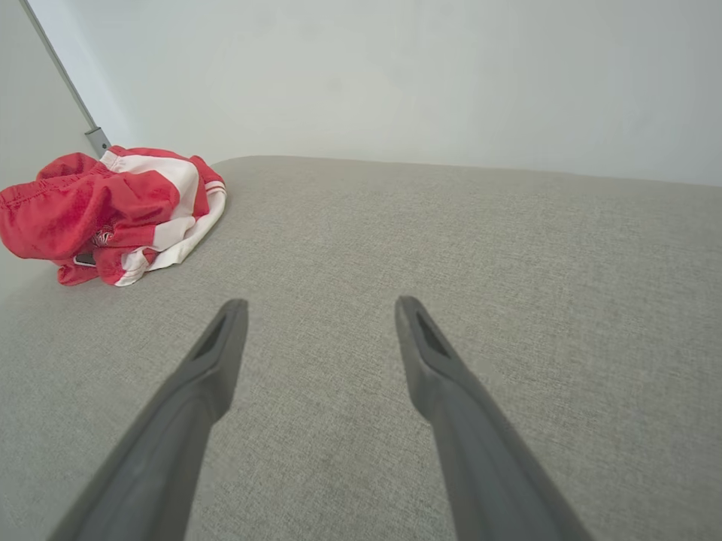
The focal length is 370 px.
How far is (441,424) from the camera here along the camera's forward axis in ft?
0.25

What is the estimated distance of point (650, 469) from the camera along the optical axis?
0.497 feet

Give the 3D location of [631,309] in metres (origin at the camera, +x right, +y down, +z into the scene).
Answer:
(0.152, 0.022, 0.214)

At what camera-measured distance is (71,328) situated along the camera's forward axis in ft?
1.03

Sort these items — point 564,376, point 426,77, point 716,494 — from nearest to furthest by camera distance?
point 716,494, point 564,376, point 426,77

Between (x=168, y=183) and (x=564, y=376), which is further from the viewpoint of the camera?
(x=168, y=183)

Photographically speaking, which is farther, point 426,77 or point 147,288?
point 426,77

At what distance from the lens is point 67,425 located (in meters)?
0.24

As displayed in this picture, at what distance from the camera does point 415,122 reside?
1.949 ft

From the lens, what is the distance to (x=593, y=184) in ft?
1.11

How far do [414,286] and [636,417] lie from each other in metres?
0.14

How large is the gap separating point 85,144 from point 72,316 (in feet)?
2.76

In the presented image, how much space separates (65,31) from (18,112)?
0.744 feet

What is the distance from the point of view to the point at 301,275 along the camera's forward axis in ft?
0.95

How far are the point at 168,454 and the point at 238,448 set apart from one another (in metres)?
0.15

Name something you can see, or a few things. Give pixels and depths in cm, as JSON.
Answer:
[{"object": "garment", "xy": [108, 207], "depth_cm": 32.0}]

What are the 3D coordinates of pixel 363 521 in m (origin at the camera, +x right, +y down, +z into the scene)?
(0.001, 0.114, 0.158)

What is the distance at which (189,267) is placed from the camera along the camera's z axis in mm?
336
